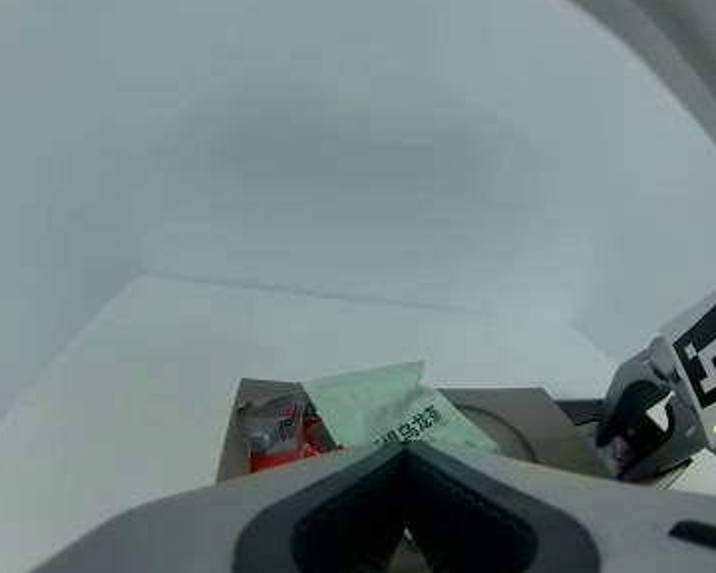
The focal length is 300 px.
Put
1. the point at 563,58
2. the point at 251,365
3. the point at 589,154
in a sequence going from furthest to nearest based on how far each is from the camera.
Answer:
1. the point at 589,154
2. the point at 563,58
3. the point at 251,365

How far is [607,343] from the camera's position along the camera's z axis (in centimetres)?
56.6

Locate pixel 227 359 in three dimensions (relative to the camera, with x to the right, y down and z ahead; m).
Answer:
(-0.133, 0.072, 0.293)

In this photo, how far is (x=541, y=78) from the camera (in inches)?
13.58

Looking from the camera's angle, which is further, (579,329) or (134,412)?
(579,329)

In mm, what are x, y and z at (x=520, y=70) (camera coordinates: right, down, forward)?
(222, -316, 340)

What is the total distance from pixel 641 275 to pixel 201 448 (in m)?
0.85

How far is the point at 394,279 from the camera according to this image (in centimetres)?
46.1

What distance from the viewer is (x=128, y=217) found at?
37.7 centimetres

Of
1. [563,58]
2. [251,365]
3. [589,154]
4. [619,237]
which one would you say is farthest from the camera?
[619,237]

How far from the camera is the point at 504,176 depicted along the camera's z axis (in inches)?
15.95

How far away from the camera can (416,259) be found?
0.45 m

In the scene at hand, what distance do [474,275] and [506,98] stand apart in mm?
278

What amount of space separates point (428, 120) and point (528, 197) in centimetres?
20.3

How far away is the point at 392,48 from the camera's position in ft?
1.07

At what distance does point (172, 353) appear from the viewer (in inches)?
11.10

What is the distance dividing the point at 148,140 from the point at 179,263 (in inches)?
6.80

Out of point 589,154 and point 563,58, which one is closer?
point 563,58

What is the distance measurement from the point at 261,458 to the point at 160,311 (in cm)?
28.4

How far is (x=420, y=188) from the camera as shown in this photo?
15.93 inches

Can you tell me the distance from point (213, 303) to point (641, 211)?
787 millimetres

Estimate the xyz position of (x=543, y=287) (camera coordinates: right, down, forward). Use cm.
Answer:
(34.7, 0.0, 49.8)

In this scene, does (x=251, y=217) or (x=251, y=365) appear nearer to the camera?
(x=251, y=365)
